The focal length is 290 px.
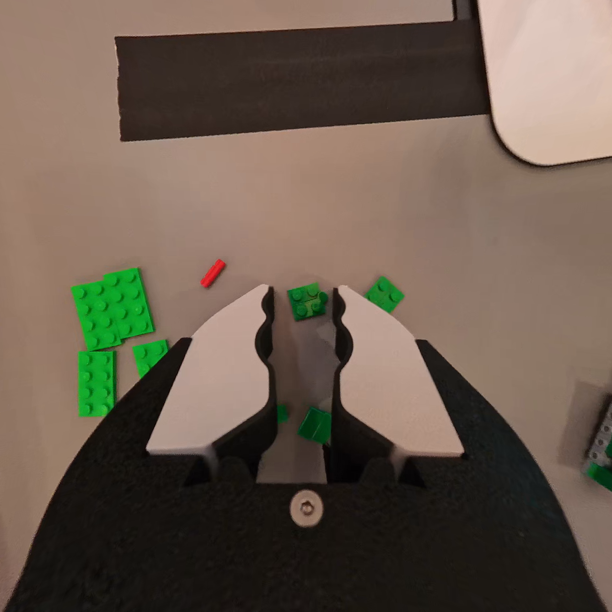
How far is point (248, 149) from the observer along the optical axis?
144 millimetres

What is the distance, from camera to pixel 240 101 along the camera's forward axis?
0.143 m

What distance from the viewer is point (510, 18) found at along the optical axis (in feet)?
0.483

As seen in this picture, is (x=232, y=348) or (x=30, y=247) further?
(x=30, y=247)

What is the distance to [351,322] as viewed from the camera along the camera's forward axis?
0.102 m

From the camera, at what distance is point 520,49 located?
0.148 m

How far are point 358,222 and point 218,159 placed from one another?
0.077m

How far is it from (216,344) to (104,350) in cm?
8.8

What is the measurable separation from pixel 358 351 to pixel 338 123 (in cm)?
12.2

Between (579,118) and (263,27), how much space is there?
0.553 feet

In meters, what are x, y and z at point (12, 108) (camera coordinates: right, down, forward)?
(-0.138, -0.093, 0.134)

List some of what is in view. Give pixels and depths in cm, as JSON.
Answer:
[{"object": "black tape strip", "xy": [294, 82], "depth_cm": 14.5}, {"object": "red pin", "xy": [212, 273], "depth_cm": 14.0}, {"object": "dark green tile", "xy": [315, 424], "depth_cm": 14.7}]

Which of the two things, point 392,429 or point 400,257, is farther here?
point 400,257

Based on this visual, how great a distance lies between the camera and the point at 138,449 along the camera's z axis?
2.43 inches

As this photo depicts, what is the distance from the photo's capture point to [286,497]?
5.1 cm

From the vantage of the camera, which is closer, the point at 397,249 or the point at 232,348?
the point at 232,348

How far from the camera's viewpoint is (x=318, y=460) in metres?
0.152

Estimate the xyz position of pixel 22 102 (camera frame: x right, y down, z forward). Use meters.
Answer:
(-0.133, -0.096, 0.135)
